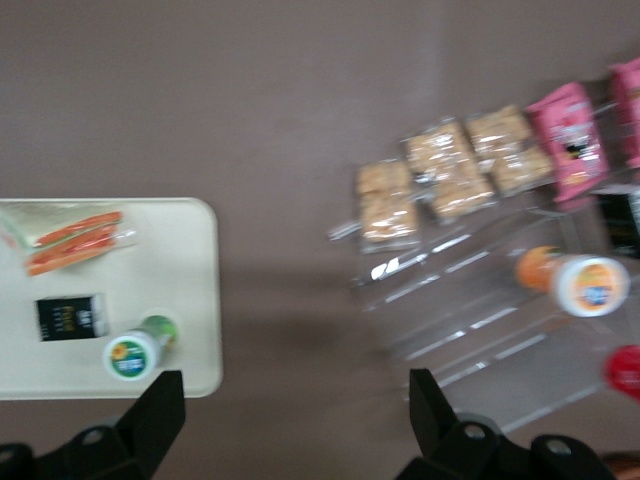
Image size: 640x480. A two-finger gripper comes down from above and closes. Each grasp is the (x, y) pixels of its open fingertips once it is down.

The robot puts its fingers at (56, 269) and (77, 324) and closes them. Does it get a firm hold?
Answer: No

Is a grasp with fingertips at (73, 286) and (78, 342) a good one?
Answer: Yes

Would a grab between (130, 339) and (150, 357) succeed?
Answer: No

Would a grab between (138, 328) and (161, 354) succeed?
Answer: No

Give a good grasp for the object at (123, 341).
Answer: [[118, 324], [162, 371]]

